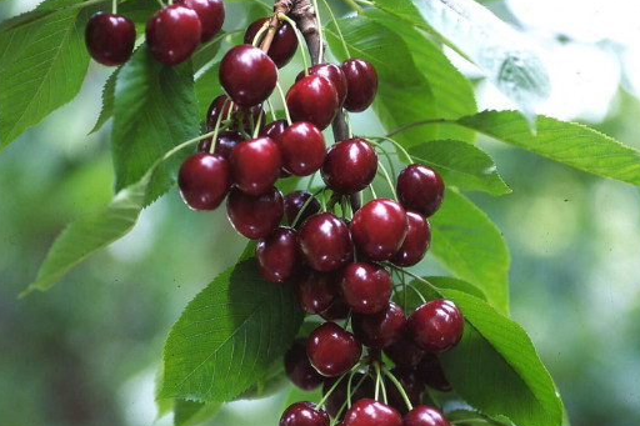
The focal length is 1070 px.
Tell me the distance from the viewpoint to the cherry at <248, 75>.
Its depth is about 16.7 inches.
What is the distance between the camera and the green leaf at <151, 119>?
Somewhere near 16.8 inches.
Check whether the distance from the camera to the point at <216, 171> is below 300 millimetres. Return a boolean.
False
